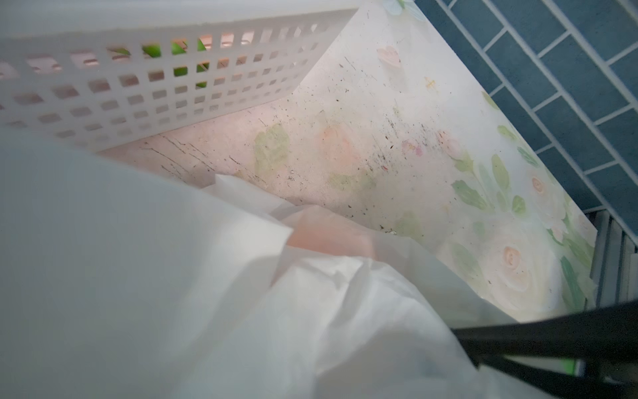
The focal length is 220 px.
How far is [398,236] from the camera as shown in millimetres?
201

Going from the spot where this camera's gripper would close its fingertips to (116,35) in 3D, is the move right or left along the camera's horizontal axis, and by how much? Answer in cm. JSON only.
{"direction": "left", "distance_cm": 7.1}

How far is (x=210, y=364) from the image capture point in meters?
0.083

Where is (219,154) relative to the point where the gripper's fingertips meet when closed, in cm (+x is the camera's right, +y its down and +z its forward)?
(-6.7, -9.5, 7.1)

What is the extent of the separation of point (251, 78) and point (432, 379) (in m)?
0.177

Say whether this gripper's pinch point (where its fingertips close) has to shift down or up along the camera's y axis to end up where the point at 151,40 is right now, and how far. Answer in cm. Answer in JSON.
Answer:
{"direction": "up", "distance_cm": 11.9}

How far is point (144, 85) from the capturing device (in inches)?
4.34

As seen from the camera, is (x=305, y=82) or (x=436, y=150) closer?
(x=305, y=82)

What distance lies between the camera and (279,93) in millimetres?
192

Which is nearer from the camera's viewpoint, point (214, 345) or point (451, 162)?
point (214, 345)

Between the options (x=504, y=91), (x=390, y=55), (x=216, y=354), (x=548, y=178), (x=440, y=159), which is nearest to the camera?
(x=216, y=354)

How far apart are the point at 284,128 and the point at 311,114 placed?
0.034m

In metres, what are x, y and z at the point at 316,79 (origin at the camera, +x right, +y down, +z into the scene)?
(0.006, -0.131, 0.228)

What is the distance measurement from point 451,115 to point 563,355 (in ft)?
1.013

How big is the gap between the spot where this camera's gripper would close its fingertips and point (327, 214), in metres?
0.103

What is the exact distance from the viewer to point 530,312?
234 millimetres

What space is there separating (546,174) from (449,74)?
0.679ft

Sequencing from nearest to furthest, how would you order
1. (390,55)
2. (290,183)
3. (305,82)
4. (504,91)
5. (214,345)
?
(214,345), (290,183), (305,82), (390,55), (504,91)

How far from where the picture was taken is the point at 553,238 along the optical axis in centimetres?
29.3

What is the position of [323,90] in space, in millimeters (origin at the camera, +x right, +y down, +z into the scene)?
(13, -120, 226)

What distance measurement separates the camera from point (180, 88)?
0.408 ft

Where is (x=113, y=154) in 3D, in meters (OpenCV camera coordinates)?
(-0.124, -0.038, 0.141)

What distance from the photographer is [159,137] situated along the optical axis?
15.3cm

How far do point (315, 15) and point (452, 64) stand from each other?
329 millimetres

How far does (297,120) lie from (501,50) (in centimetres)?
40.4

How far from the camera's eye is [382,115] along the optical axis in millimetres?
248
